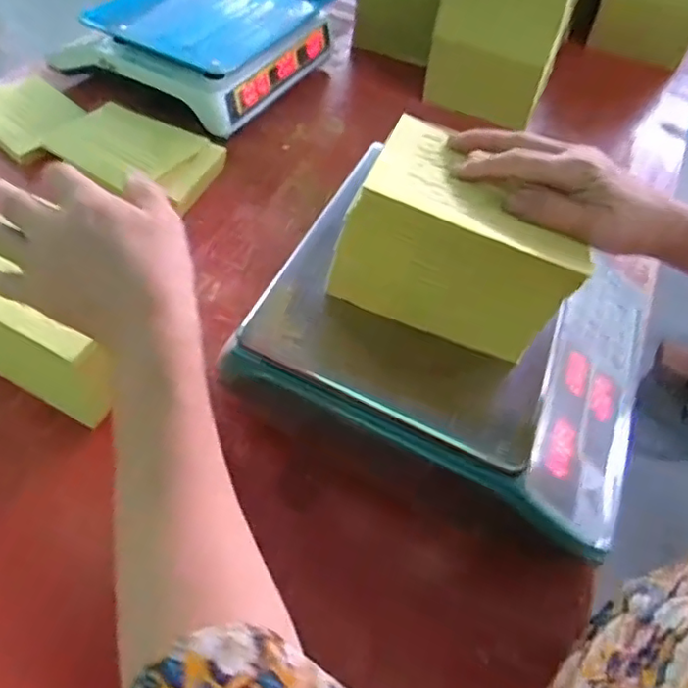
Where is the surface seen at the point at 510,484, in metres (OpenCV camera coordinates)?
(0.112, 0.092, 0.438)

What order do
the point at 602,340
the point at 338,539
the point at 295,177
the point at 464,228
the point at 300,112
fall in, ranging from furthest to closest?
the point at 300,112 > the point at 295,177 > the point at 602,340 > the point at 338,539 > the point at 464,228

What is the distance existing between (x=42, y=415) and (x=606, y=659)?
0.42 metres

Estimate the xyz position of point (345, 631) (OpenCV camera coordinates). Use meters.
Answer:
(-0.002, 0.201, 0.461)

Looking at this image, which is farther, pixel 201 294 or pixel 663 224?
pixel 201 294

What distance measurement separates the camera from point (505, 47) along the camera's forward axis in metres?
0.78

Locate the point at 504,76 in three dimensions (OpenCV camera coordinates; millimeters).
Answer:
(233, -395, 830)

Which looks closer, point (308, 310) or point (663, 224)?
point (663, 224)

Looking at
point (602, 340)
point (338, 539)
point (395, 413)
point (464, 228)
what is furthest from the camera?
point (602, 340)

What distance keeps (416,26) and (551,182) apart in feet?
2.02

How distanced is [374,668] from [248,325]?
0.838 feet

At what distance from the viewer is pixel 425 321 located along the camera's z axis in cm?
46.7

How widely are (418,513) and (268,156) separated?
477 mm

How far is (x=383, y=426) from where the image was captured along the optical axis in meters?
0.44

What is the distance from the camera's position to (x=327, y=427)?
20.19 inches

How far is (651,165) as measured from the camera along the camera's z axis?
880 mm

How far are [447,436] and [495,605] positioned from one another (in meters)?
0.14

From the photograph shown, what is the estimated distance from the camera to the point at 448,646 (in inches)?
18.26

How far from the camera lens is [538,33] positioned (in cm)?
74.3

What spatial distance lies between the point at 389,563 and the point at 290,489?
0.301ft

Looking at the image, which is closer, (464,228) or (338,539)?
(464,228)

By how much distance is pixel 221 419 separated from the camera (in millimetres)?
497

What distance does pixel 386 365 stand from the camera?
46.5cm
